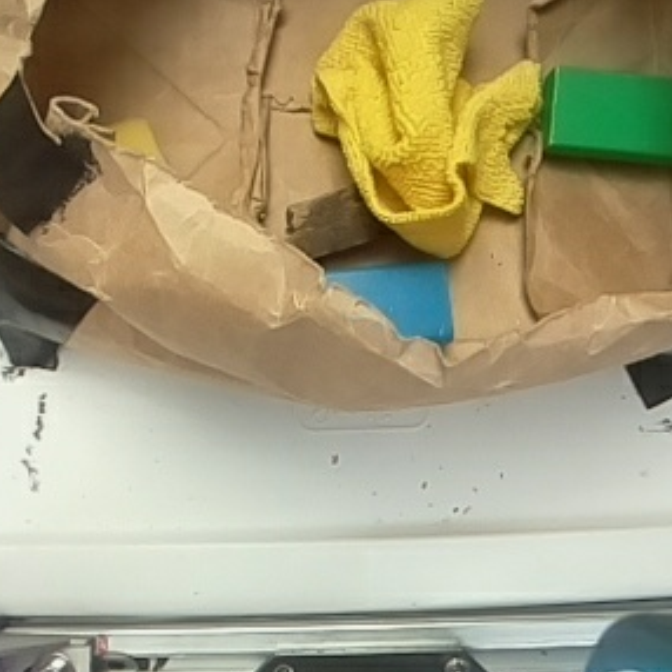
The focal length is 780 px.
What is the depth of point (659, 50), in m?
0.287
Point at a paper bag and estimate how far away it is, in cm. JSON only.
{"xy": [184, 266], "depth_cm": 17.2}
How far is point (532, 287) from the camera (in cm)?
28.5
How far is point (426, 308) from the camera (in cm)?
27.7
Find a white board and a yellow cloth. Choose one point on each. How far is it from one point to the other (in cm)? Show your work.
White board: at (377, 489), depth ≈ 28.6 cm
Yellow cloth: at (426, 97), depth ≈ 24.8 cm
Offset across the image ≈ 13.1 cm
Depth offset = 28.6 - 24.8 = 3.8 cm
Straight-line distance = sqrt(offset across the image^2 + depth offset^2) = sqrt(13.1^2 + 3.8^2) = 13.6 cm
